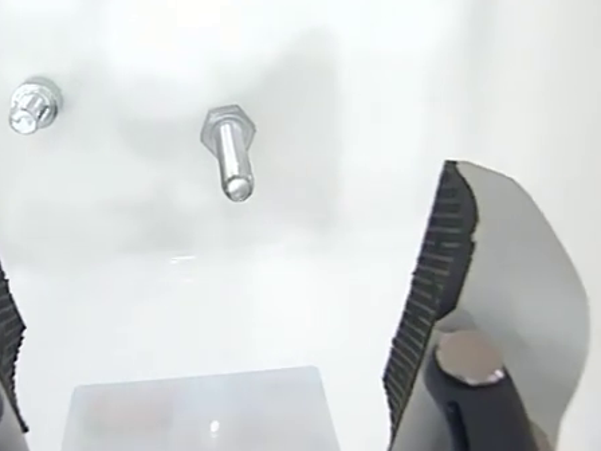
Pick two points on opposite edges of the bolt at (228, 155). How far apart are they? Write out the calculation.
Actual size ≈ 2.7 cm
Edge pixels: (228, 105), (228, 199)
Size in pixels = 199 − 105 = 94 px
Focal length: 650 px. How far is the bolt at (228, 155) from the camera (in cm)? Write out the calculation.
Distance = focal length × actual size ÷ size in pixels = 650 × 2.7 ÷ 94 = 18.7 cm
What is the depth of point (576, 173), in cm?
20.5
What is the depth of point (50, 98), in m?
0.17
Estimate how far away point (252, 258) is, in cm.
20.8
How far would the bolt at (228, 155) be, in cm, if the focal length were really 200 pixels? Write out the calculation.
Distance = focal length × actual size ÷ size in pixels = 200 × 2.7 ÷ 94 = 5.7 cm
